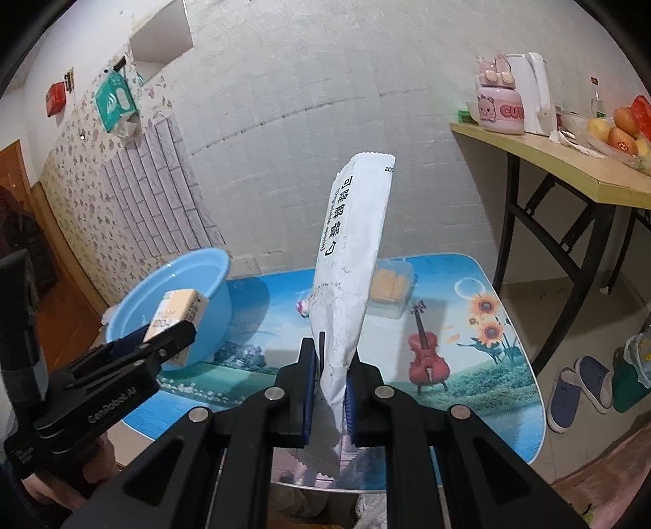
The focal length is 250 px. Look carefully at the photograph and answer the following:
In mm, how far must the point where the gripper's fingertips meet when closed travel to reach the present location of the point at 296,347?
199

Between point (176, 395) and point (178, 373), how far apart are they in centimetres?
4.4

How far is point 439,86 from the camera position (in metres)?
0.507

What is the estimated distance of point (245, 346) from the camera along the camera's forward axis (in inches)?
13.29

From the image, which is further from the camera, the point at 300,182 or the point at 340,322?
the point at 300,182

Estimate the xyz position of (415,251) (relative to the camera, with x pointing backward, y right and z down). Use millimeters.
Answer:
(-877, 330, -103)

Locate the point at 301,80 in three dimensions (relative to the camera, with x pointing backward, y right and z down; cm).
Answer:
(-56.3, -7.5, -58.8)

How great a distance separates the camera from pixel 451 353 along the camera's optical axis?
0.251 meters

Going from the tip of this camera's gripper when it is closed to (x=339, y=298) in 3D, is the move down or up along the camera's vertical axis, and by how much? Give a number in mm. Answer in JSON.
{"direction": "up", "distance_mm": 28}

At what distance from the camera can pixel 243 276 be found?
1080 millimetres

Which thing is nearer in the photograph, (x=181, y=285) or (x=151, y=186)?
(x=181, y=285)

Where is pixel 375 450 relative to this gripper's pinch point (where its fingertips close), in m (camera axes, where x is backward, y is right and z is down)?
(-0.057, 0.044, 0.121)

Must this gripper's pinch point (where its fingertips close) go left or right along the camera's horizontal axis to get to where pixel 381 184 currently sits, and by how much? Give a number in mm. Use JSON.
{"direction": "right", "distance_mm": 24}

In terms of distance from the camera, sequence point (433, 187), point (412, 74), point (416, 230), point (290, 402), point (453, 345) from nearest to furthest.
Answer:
point (290, 402)
point (453, 345)
point (412, 74)
point (433, 187)
point (416, 230)

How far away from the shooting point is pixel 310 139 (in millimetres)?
685

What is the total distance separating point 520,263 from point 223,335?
3.582 feet

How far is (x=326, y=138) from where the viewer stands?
2.220 ft

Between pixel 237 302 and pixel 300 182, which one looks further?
pixel 300 182

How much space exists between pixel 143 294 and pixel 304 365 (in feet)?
1.518

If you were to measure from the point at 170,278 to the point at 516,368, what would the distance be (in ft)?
1.905

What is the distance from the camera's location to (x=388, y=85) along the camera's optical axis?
0.540m

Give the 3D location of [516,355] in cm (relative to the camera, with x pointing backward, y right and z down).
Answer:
(-21.6, 21.9, 8.9)

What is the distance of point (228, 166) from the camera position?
0.767m

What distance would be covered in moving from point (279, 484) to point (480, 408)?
0.207 meters

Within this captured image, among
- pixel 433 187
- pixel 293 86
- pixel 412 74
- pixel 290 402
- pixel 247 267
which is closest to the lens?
pixel 290 402

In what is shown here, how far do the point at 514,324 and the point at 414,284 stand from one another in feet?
2.699

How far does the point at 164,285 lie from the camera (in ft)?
1.394
